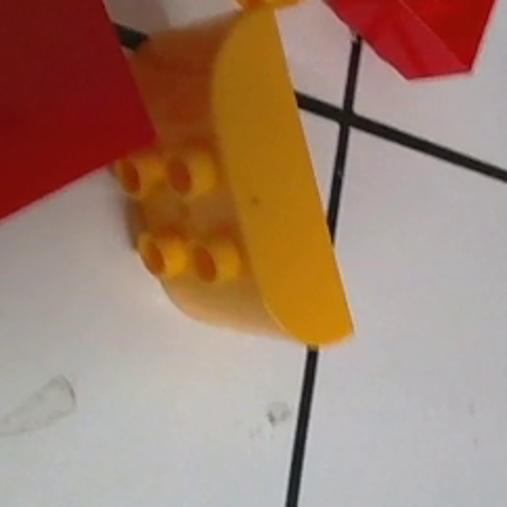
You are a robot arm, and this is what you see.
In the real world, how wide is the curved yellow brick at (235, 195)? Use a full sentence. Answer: For the curved yellow brick at (235, 195), the width is 34 millimeters.
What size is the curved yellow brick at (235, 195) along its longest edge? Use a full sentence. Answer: End to end, the curved yellow brick at (235, 195) spans about 56 millimeters.
